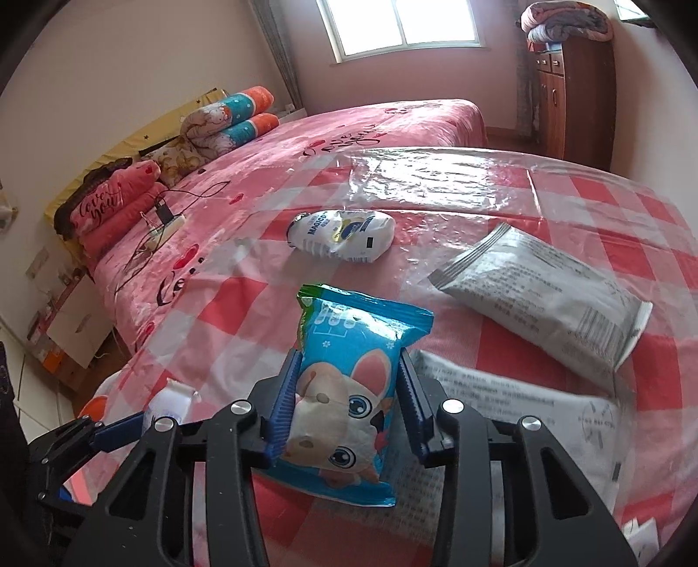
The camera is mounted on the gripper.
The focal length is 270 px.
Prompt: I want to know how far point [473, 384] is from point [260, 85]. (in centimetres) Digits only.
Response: 319.5

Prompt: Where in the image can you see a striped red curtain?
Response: Not in frame

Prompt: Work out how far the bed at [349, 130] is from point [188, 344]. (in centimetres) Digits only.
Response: 99.4

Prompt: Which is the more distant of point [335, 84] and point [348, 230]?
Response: point [335, 84]

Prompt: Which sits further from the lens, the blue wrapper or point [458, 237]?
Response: point [458, 237]

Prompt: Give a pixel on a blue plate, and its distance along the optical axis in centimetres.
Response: No blue plate in view

